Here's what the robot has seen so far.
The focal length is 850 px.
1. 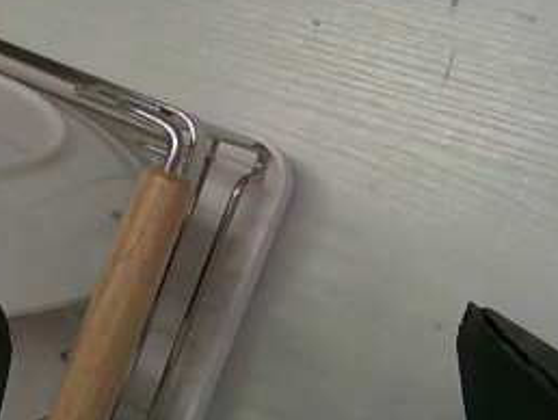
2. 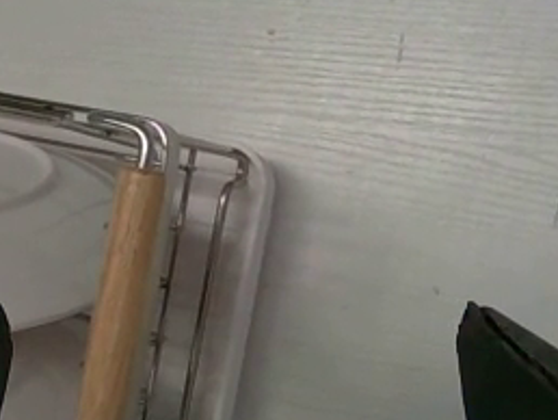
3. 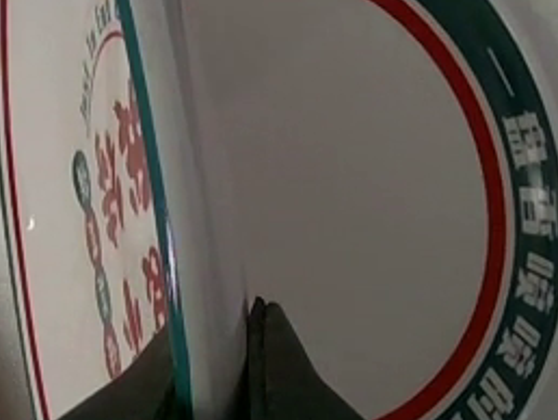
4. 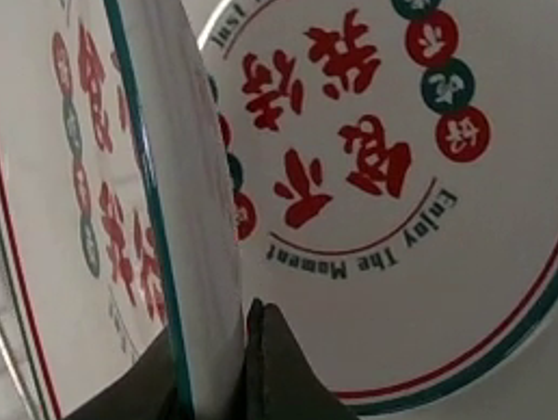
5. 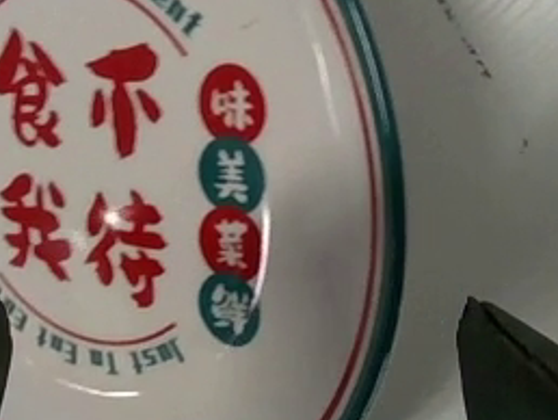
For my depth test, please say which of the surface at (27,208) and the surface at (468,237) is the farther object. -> the surface at (27,208)
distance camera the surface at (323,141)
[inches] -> around 7.8 inches
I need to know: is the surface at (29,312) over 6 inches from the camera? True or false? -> true
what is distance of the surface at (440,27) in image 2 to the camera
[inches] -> around 15.6 inches
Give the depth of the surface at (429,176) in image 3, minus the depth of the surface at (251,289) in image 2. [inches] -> -6.6 inches
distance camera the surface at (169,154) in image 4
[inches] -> around 4.0 inches
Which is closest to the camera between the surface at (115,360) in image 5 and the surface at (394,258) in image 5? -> the surface at (394,258) in image 5
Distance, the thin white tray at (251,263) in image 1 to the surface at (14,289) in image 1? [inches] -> around 5.7 inches
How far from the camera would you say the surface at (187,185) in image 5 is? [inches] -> around 8.5 inches
